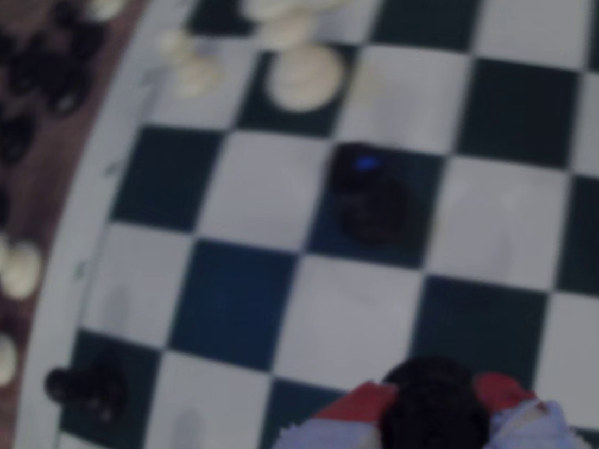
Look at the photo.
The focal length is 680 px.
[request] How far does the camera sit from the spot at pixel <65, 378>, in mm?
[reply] Estimated at 176 millimetres.
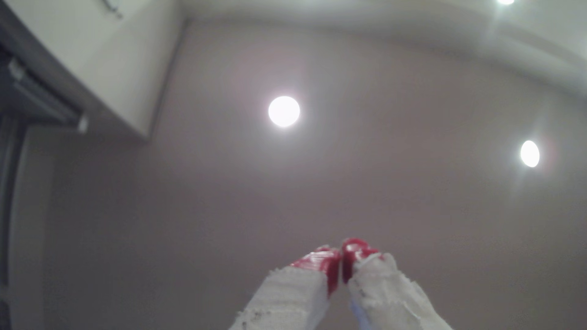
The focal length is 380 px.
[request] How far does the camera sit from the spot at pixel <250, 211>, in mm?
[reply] Estimated at 797 millimetres.
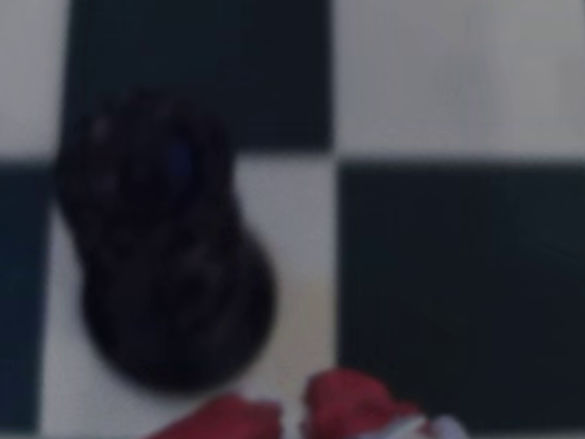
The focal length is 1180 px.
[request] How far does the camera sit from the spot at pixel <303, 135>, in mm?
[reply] Estimated at 156 millimetres.
